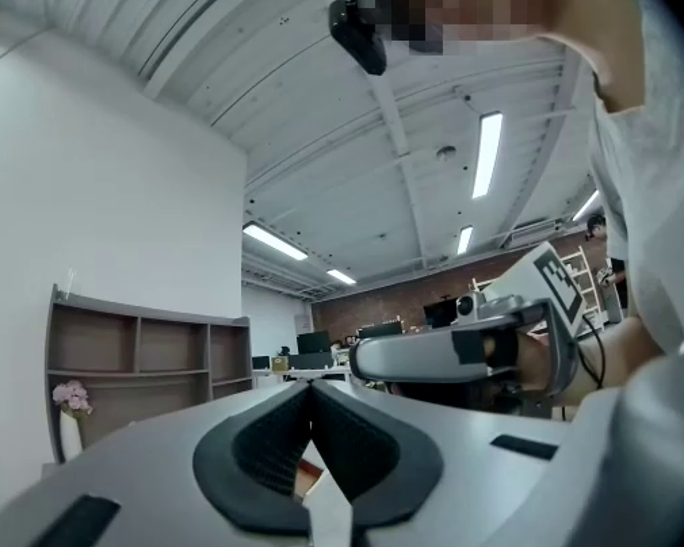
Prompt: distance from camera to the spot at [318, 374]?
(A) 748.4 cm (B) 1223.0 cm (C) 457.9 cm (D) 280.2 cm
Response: (D)

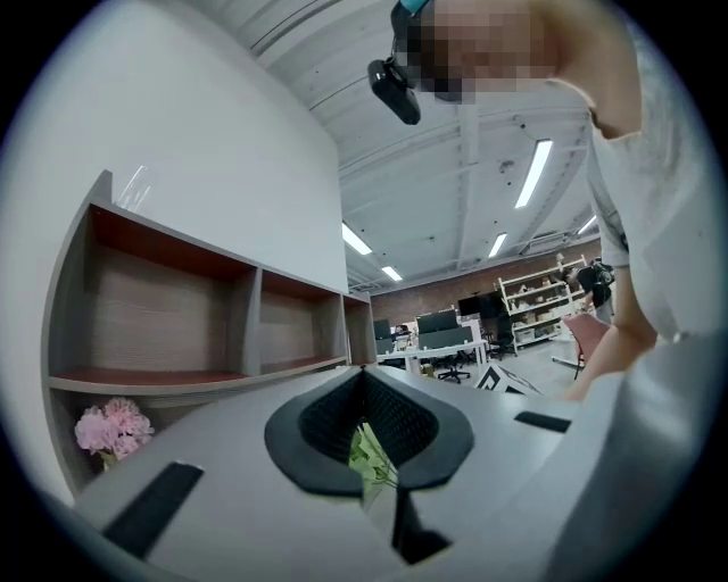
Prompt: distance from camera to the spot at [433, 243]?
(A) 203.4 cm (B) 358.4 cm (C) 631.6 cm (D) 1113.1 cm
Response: (B)

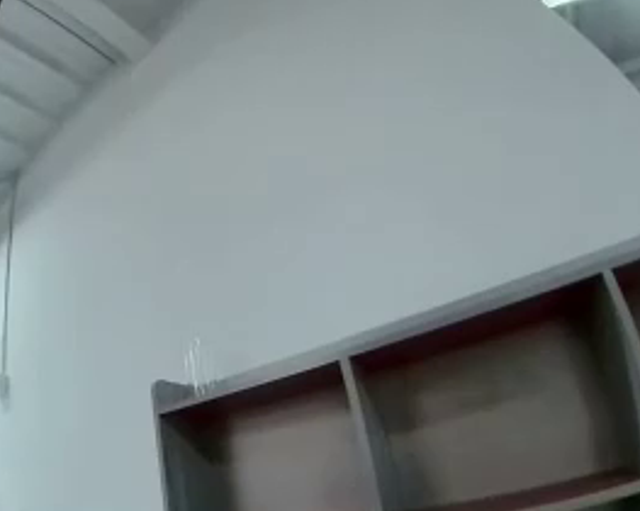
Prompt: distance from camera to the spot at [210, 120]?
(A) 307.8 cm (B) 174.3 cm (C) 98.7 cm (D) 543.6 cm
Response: (C)

